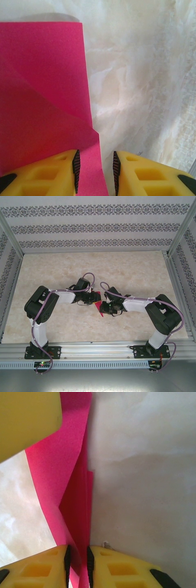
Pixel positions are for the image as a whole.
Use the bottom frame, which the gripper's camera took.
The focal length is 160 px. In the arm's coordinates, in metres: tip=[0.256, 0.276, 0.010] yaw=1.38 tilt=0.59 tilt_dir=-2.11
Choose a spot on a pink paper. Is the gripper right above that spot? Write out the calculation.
Pink paper: at (71, 494)
Spot straight below the gripper: (80, 552)
Gap right in the picture: about -0.005 m
Gap up in the picture: about 0.035 m
Picture right, in the arm's axes = (cos(yaw), sin(yaw)) = (cos(1.38), sin(1.38)) = (0.190, 0.982)
Picture up, in the arm's axes = (-sin(yaw), cos(yaw)) = (-0.982, 0.190)
Move = gap right * picture right + gap up * picture up = -0.005 * (0.190, 0.982) + 0.035 * (-0.982, 0.190) = (-0.035, 0.002) m
New position = tip + move = (0.256, 0.276) + (-0.035, 0.002) = (0.221, 0.278) m
Distance to move = sqrt((-0.035)^2 + 0.002^2) = 0.035 m
Lined up (within 0.02 m)? 0.035 >= 0.02, so no
